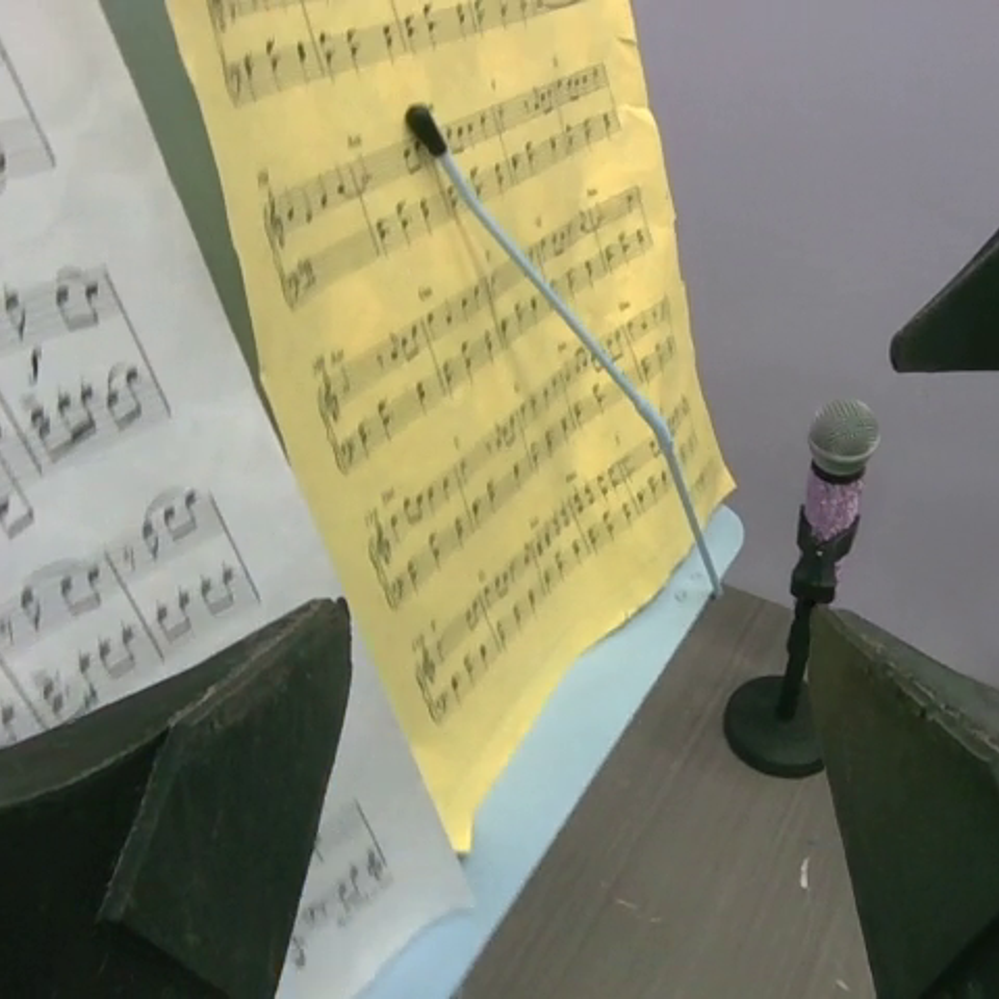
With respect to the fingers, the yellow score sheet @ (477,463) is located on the left.
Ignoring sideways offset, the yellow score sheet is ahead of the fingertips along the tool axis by ten centimetres.
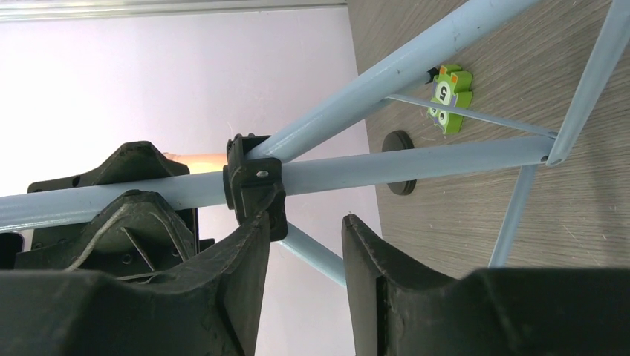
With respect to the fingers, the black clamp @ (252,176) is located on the left.
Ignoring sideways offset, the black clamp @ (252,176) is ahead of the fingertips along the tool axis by two centimetres.
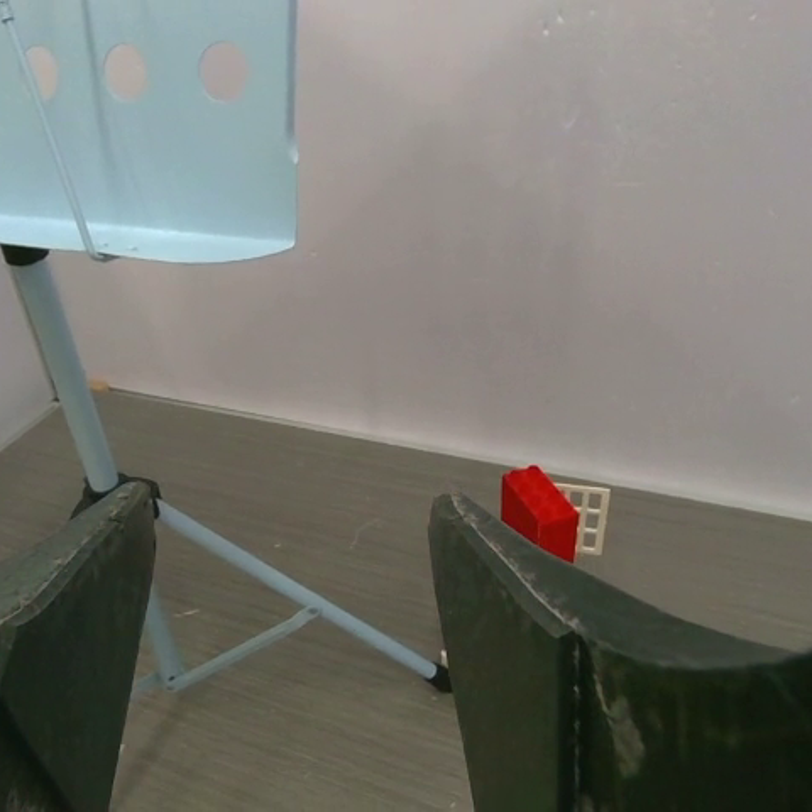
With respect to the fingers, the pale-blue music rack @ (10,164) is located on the left.
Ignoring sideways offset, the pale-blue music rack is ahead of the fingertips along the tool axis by twenty centimetres.
